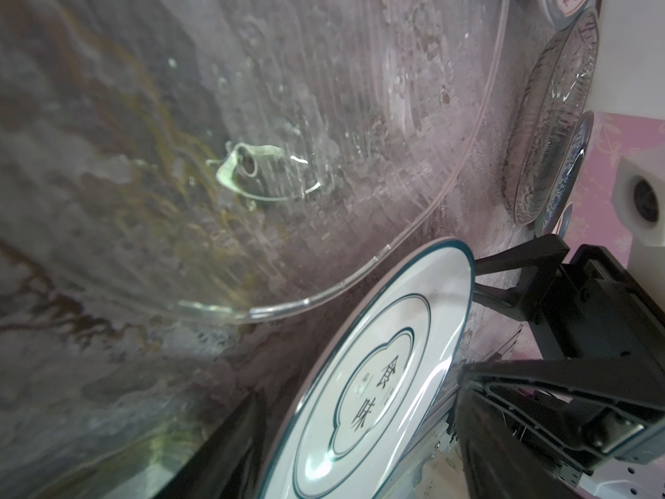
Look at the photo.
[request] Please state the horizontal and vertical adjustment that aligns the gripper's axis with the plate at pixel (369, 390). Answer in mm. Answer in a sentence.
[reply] Move the gripper 4 mm to the right and 47 mm down.
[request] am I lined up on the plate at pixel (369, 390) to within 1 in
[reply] No.
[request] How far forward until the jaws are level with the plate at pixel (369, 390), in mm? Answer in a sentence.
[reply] Along where the gripper points, the separation between its tips and the plate at pixel (369, 390) is 41 mm.
